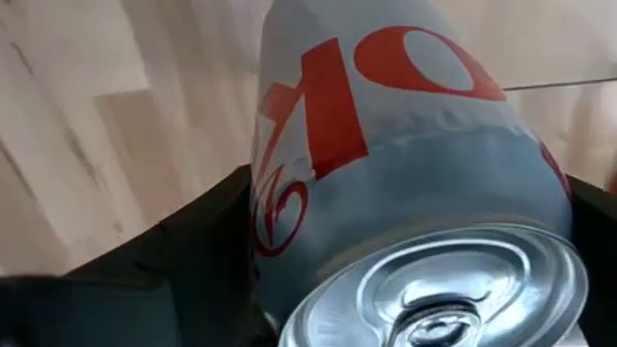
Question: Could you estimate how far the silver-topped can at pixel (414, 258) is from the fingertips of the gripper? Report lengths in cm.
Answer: approximately 3.9 centimetres

